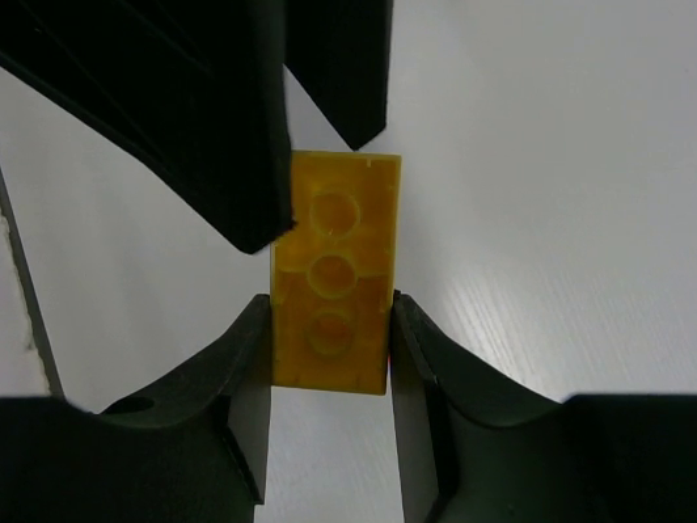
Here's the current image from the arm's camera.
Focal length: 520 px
Say the depth of the lego near (336,254). (Unit: centimeters) Just the number.
13.0
Along whichever side is longest, how long is the lego near (336,254) in centimeters? Just the number.
6.3
How much jaw opening does the lego near (336,254) require in centimeters? Just the number.
3.1
